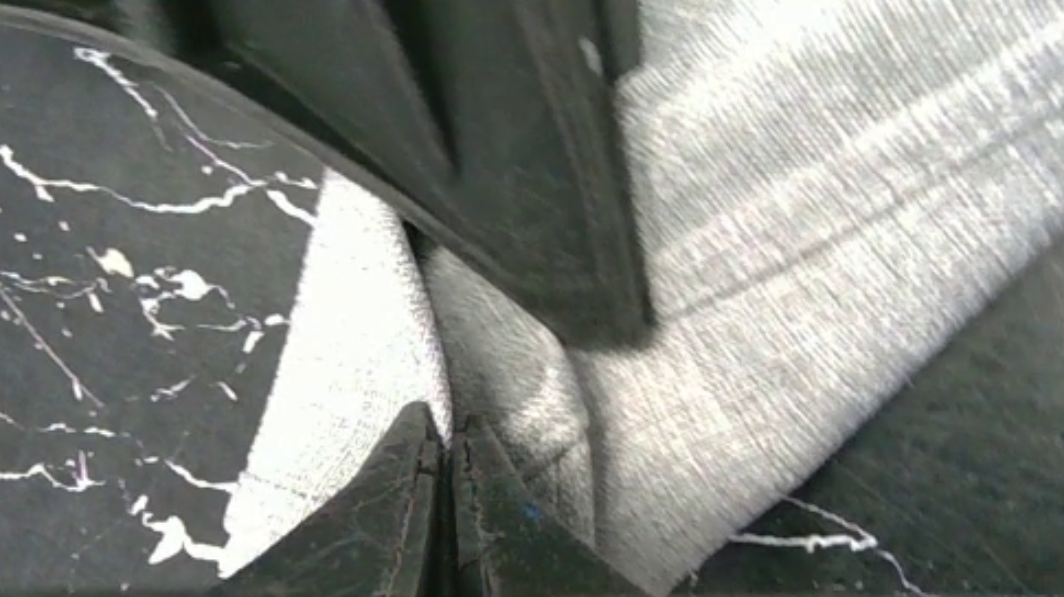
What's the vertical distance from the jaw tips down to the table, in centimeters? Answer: 2.5
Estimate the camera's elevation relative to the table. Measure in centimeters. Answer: 15.6
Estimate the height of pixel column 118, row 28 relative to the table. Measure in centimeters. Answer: 5.2
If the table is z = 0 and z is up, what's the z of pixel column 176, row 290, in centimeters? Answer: 0.0
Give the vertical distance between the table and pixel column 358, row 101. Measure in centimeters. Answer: 3.6
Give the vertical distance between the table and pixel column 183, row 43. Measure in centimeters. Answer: 4.7
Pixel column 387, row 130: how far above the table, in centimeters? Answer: 3.4
